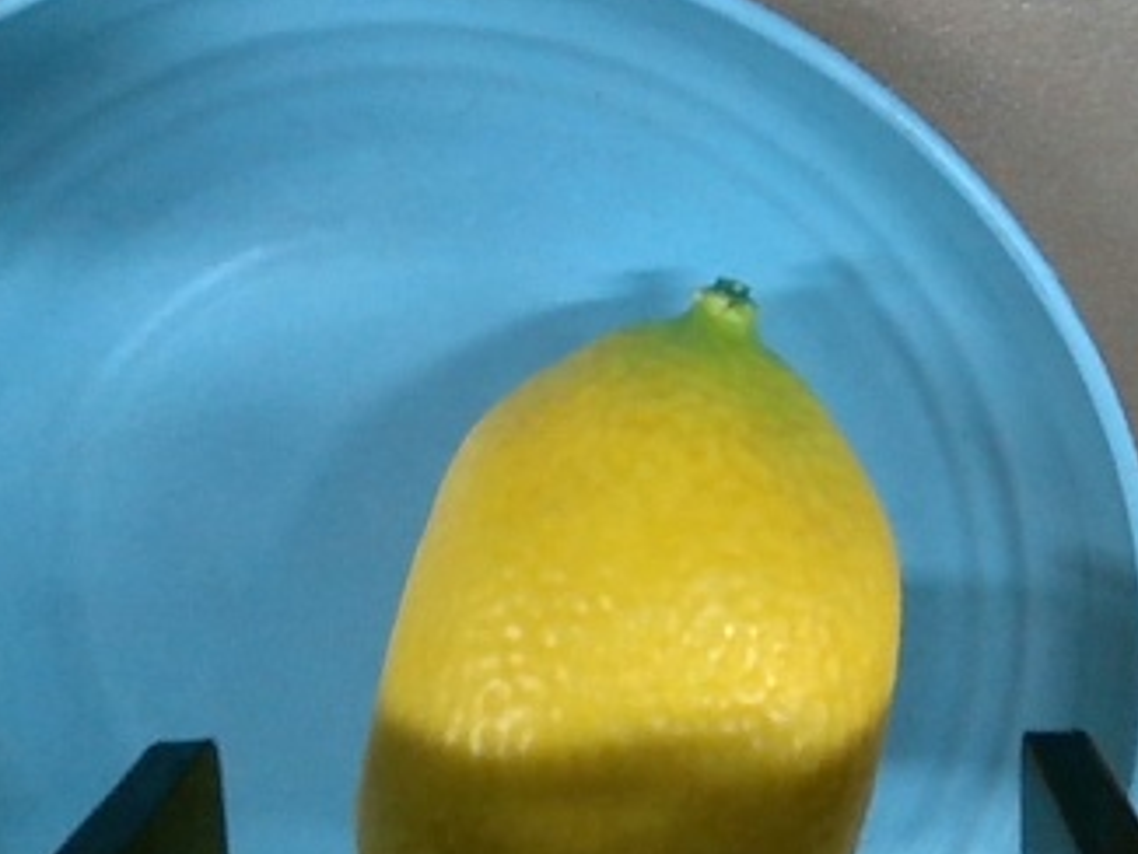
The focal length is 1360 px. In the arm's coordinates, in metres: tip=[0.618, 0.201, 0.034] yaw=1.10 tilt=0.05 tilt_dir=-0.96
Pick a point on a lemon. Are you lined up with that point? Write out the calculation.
Lemon: at (649, 624)
Spot straight below the gripper: (626, 754)
Offset right in the picture: about 0.004 m
Offset up in the picture: about 0.027 m
Picture right, in the arm's axes = (cos(yaw), sin(yaw)) = (cos(1.10), sin(1.10)) = (0.454, 0.891)
Picture up, in the arm's axes = (-sin(yaw), cos(yaw)) = (-0.891, 0.454)
Move = offset right * picture right + offset up * picture up = 0.004 * (0.454, 0.891) + 0.027 * (-0.891, 0.454) = (-0.022, 0.016) m
New position = tip + move = (0.618, 0.201) + (-0.022, 0.016) = (0.596, 0.217) m
Distance to move = sqrt((-0.022)^2 + 0.016^2) = 0.027 m
Lined up (within 0.02 m)? 0.027 >= 0.02, so no
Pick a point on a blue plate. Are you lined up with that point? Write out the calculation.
Blue plate: at (82, 379)
Spot straight below the gripper: (626, 754)
Offset right in the picture: about -0.078 m
Offset up in the picture: about 0.040 m
Picture right, in the arm's axes = (cos(yaw), sin(yaw)) = (cos(1.10), sin(1.10)) = (0.454, 0.891)
Picture up, in the arm's axes = (-sin(yaw), cos(yaw)) = (-0.891, 0.454)
Move = offset right * picture right + offset up * picture up = -0.078 * (0.454, 0.891) + 0.040 * (-0.891, 0.454) = (-0.071, -0.051) m
New position = tip + move = (0.618, 0.201) + (-0.071, -0.051) = (0.547, 0.150) m
Distance to move = sqrt((-0.071)^2 + (-0.051)^2) = 0.087 m
Lined up (within 0.02 m)? 0.087 >= 0.02, so no
